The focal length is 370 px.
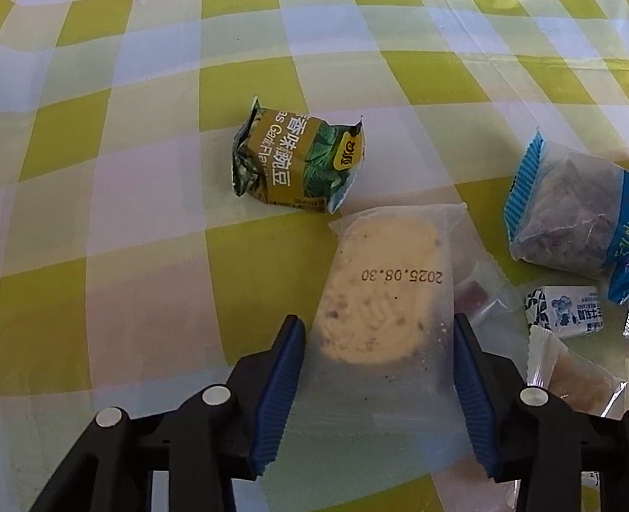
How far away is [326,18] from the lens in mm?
220

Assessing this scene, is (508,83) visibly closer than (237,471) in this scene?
No

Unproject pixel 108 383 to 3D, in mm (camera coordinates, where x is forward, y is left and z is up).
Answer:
(120, 79, -48)

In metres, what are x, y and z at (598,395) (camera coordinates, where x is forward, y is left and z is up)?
(0.102, -0.102, -0.055)

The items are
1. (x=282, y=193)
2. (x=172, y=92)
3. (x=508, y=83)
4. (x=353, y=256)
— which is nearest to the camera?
(x=353, y=256)

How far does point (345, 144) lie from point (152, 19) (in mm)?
187

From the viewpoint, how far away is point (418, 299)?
0.109 meters

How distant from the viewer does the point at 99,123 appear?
174 millimetres

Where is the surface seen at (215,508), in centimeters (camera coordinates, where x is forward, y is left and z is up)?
(5.1, 1.8, -4.2)

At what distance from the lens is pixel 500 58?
22.1 centimetres

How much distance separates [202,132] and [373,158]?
0.085 metres

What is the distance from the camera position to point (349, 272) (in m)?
0.121

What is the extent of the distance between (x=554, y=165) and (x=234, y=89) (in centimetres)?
16.9

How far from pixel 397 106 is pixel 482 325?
4.85 inches

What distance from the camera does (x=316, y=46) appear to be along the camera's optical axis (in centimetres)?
20.7

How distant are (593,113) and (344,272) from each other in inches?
9.41

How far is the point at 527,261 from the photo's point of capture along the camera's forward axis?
139mm

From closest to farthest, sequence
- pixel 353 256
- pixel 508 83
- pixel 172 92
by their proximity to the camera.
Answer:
pixel 353 256
pixel 172 92
pixel 508 83

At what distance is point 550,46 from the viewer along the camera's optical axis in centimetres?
23.4

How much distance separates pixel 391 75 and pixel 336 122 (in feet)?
0.183

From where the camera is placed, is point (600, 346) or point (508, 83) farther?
point (508, 83)

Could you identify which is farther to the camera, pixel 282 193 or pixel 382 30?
pixel 382 30

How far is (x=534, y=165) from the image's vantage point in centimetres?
15.4
